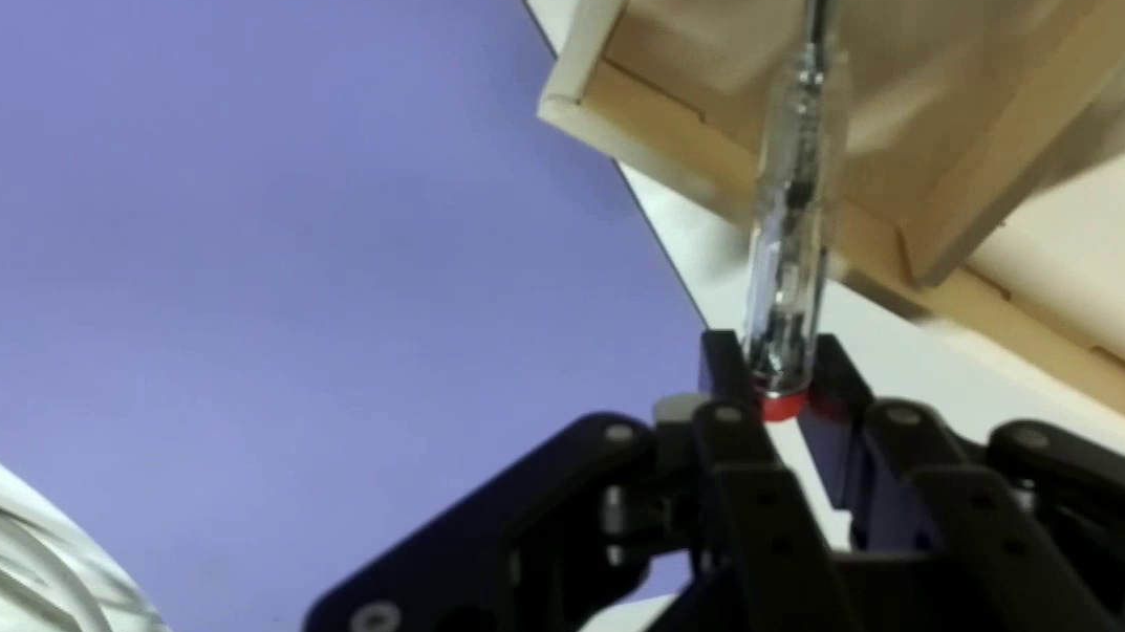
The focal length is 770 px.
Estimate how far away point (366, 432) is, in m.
0.250
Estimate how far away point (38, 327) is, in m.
0.237
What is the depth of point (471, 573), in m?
0.090
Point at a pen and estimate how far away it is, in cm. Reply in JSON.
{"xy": [797, 178], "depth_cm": 14.4}
